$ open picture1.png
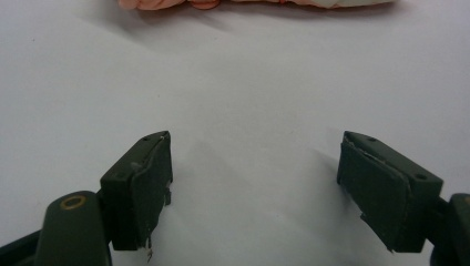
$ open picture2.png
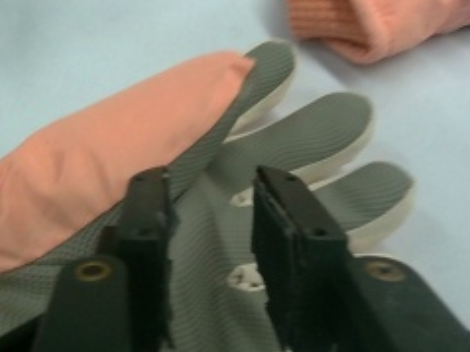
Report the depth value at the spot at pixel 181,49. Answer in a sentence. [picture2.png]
The distance from the camera to the spot at pixel 181,49 is 21.8 centimeters.
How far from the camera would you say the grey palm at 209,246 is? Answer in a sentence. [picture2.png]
In camera coordinates, the grey palm at 209,246 has a depth of 15.7 centimeters.
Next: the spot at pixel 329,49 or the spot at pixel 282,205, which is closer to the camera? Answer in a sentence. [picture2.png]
Comparing the spot at pixel 329,49 and the spot at pixel 282,205, the smaller distance from the camera belongs to the spot at pixel 282,205.
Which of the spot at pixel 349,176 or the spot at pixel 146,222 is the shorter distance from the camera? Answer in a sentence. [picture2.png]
Out of the spot at pixel 349,176 and the spot at pixel 146,222, closest to the camera is the spot at pixel 146,222.
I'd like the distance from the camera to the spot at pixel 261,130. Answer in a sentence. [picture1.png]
The range from the camera to the spot at pixel 261,130 is 12.9 centimeters.
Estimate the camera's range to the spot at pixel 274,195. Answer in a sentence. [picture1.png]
In camera coordinates, the spot at pixel 274,195 has a depth of 11.2 centimeters.
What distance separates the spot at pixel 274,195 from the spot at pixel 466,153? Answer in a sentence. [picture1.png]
The spot at pixel 466,153 lies at a distance from the spot at pixel 274,195 of about 10.6 centimeters.
